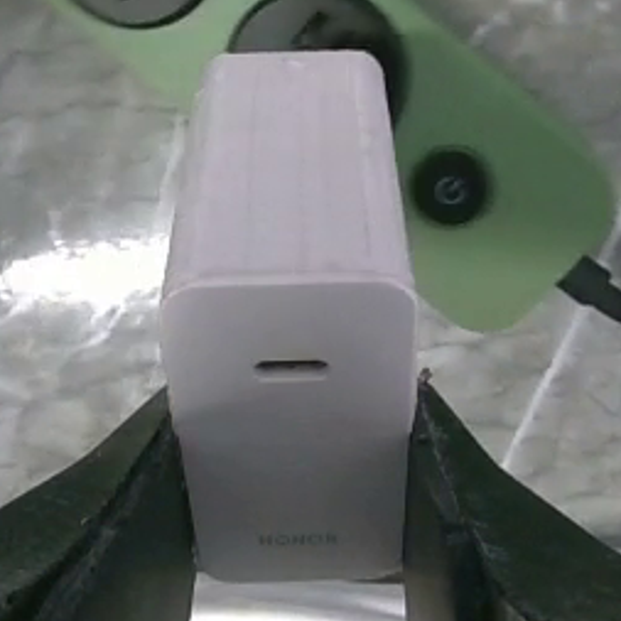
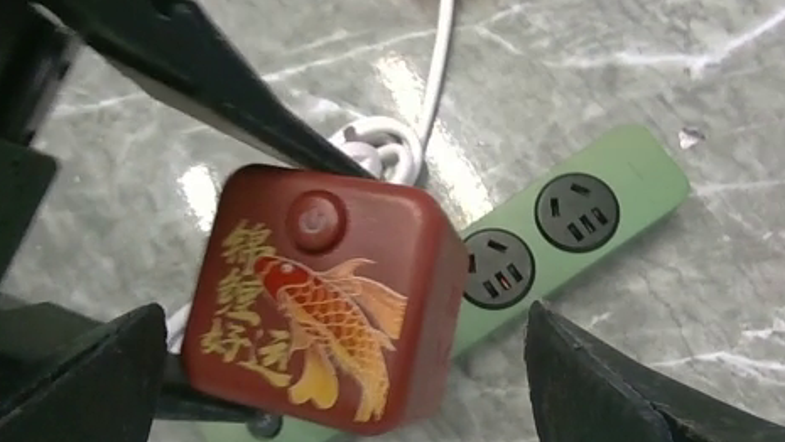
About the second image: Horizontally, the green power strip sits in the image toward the right.
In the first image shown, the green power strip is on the right.
